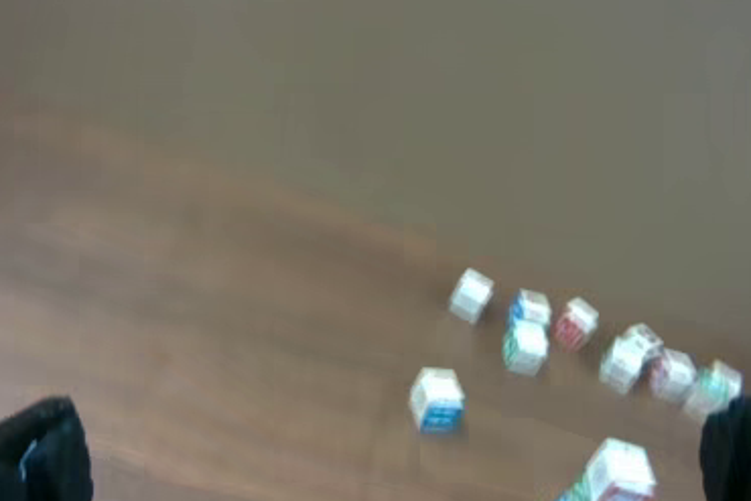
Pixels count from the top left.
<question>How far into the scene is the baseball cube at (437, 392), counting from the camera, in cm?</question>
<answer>Its depth is about 52.2 cm.</answer>
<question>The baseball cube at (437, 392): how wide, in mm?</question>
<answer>Around 42 mm, I'd say.</answer>
